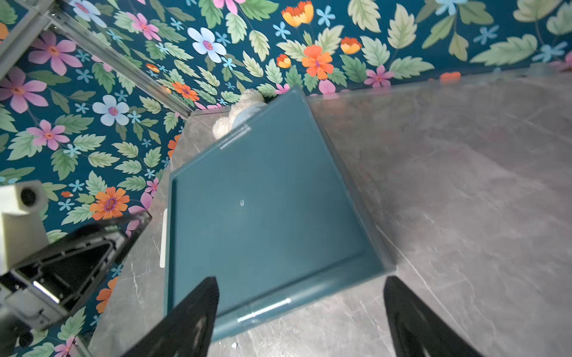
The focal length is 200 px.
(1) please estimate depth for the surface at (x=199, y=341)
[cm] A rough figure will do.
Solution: 8
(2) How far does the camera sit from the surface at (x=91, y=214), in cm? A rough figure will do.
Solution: 61
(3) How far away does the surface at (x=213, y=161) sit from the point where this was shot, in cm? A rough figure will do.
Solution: 25
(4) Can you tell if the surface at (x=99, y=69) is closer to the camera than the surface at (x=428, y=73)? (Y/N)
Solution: N
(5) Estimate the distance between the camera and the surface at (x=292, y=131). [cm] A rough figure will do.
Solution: 22
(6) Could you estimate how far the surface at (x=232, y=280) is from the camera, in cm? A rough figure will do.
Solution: 18
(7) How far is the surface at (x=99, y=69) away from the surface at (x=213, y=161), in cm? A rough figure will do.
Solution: 66
